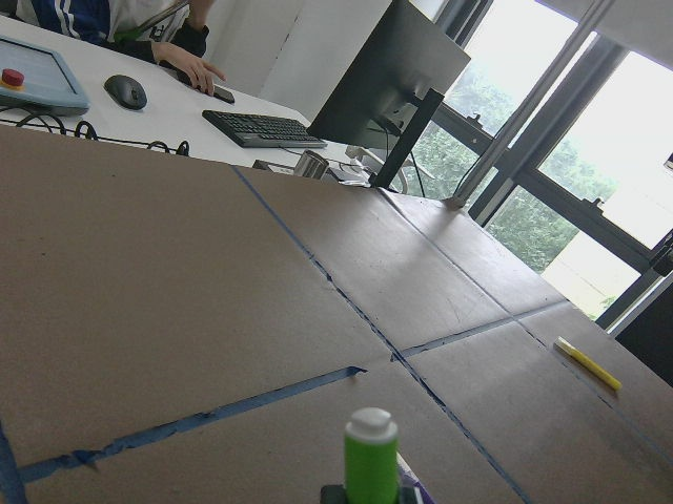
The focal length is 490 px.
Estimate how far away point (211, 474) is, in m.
0.323
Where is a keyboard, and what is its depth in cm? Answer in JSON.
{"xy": [250, 130], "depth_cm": 122.4}
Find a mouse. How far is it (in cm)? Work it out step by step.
Pixel: (124, 89)
Edges: (111, 76), (142, 107)
Apparent span = sqrt((142 - 111)^2 + (107 - 76)^2) = 44 px
Physical span: about 8.5 cm
Depth = focal length * physical span / apparent span = 490 * 8.5 / 44 = 94.7 cm
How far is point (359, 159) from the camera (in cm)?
158.3
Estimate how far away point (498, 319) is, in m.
0.848
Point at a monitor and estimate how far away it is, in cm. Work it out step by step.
Pixel: (382, 105)
Edges: (356, 144), (435, 25)
Apparent span = sqrt((435 - 356)^2 + (144 - 25)^2) = 143 px
Physical span: about 30.7 cm
Depth = focal length * physical span / apparent span = 490 * 30.7 / 143 = 105.2 cm
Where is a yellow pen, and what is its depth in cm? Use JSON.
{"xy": [562, 343], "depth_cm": 89.8}
